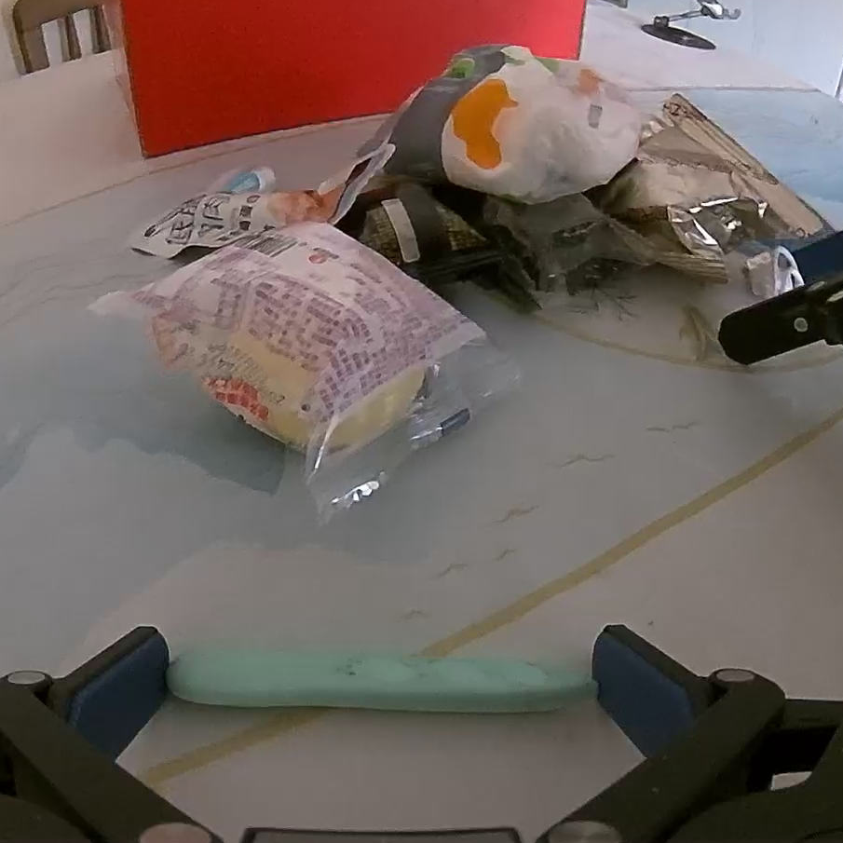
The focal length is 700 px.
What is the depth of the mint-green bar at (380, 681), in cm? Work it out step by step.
Actual size ≈ 1.3 cm
Edge pixels: (380, 711), (381, 652)
Size in the image = √((381 − 380)² + (711 − 652)²) = 59 px
Depth = focal length × actual size / size in the image = 700 × 1.3 / 59 = 15.4 cm
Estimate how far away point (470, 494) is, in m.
0.19
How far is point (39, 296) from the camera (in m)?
0.25
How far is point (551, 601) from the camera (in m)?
0.17
